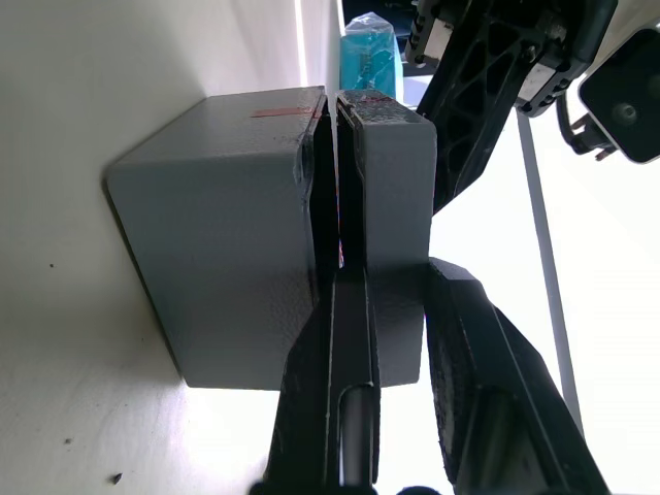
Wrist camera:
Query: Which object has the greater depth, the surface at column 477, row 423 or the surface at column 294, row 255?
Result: surface at column 294, row 255
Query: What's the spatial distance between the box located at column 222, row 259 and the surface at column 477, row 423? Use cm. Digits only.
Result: 6.2
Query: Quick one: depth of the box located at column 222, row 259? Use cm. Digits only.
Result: 9.3
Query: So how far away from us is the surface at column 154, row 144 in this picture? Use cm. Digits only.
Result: 9.7
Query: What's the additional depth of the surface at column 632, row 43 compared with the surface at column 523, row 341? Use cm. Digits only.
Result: 6.9
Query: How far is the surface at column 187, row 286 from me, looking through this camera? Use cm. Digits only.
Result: 9.9
